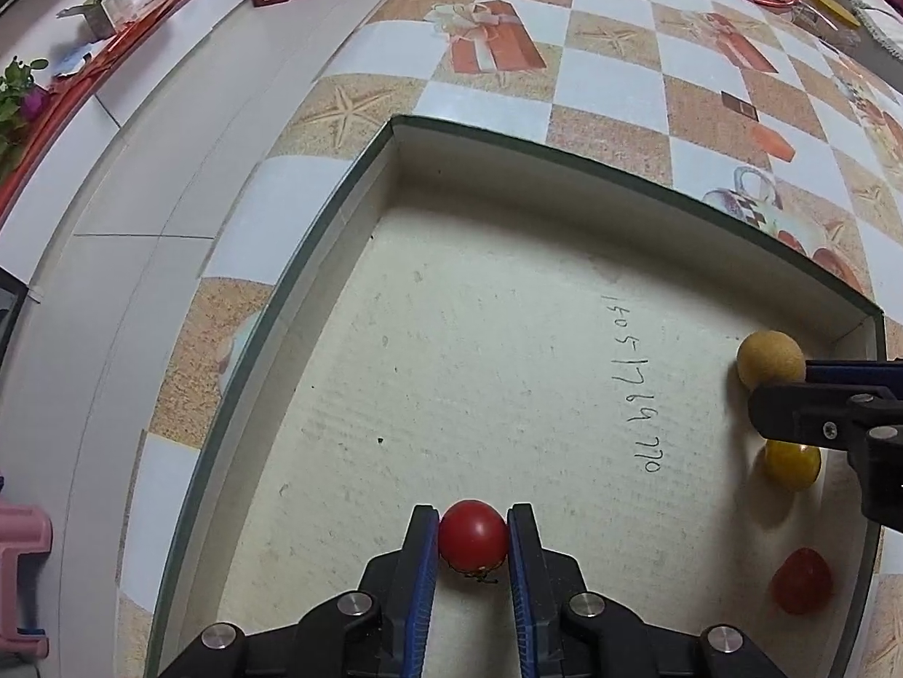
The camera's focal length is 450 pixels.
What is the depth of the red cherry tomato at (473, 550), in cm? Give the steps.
Physical size ≈ 2.2 cm
Opposite edges: (473, 499), (473, 578)
Size in pixels = 578 − 499 = 79 px
Distance = focal length × physical size / size in pixels = 450 × 2.2 / 79 = 12.5 cm
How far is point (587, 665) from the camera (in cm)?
6.8
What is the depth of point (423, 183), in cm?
16.4
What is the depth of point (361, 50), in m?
0.192
